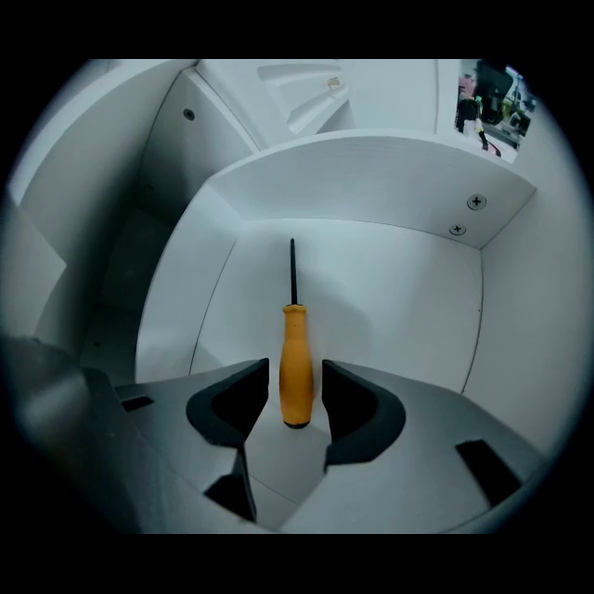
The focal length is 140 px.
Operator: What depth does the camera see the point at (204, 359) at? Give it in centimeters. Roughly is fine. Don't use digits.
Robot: sixteen centimetres
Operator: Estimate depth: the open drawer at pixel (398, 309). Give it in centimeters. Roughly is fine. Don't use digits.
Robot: ten centimetres
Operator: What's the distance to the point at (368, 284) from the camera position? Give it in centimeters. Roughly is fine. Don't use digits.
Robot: eleven centimetres
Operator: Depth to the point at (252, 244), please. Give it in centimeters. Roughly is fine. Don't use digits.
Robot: eighteen centimetres
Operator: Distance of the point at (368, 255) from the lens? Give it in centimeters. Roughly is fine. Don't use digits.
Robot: eleven centimetres
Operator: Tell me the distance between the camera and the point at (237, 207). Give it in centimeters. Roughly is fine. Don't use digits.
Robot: sixteen centimetres
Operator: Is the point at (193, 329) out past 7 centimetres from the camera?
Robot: yes
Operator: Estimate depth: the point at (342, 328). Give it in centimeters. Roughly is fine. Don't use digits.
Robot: eleven centimetres
